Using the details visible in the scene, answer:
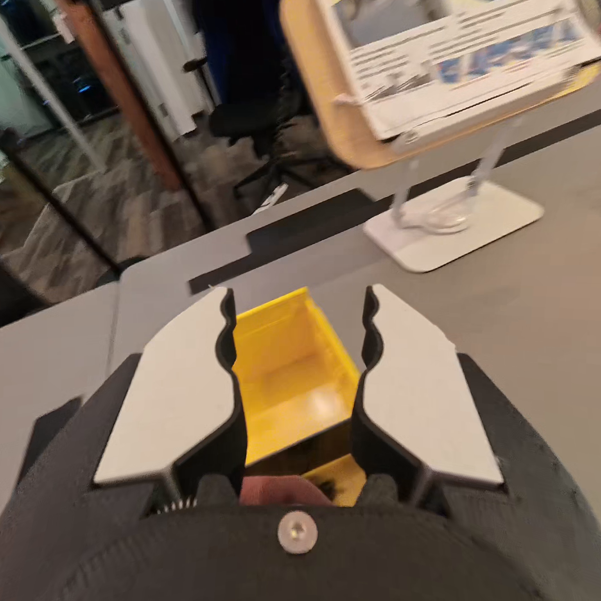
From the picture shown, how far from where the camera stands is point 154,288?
59.8cm

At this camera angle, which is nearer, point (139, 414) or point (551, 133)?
point (139, 414)

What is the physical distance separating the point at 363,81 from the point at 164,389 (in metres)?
0.40

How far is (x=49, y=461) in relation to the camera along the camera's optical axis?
6.1cm

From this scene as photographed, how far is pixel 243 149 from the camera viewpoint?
295.3 cm

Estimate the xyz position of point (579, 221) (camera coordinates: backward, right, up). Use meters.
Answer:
(-0.446, 0.390, 0.107)

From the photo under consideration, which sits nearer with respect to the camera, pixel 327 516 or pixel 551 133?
pixel 327 516

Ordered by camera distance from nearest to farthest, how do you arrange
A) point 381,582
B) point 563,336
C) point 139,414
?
point 381,582 < point 139,414 < point 563,336

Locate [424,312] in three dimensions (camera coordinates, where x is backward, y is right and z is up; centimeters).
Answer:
(-40.8, 16.1, -1.8)

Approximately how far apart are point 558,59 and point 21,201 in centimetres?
410.3

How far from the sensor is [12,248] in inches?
108.01

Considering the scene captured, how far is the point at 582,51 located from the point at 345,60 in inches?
10.55

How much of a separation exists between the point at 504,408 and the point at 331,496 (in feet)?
0.88

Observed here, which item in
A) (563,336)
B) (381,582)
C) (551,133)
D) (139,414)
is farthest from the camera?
(551,133)

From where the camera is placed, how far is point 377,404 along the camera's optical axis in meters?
0.07

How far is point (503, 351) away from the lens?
0.34 m

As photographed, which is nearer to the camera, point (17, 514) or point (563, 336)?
point (17, 514)

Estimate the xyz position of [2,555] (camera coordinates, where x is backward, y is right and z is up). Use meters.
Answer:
(-0.048, -0.047, -0.041)

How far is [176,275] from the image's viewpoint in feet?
2.00

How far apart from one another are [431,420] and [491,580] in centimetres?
3.0

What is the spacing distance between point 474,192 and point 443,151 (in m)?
0.19

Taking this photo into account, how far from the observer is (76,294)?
6.494ft

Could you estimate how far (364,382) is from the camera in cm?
7.9
